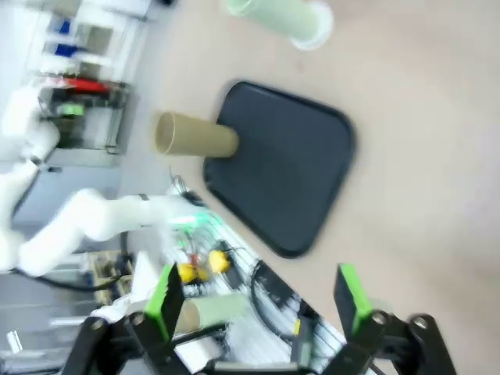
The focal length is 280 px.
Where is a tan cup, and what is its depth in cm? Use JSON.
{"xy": [195, 133], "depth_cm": 50.1}
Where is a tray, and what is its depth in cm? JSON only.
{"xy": [286, 163], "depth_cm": 48.8}
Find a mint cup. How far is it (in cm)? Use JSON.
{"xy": [281, 16], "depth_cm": 35.9}
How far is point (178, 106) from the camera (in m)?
0.775
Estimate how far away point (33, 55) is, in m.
2.481
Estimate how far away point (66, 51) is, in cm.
274.5
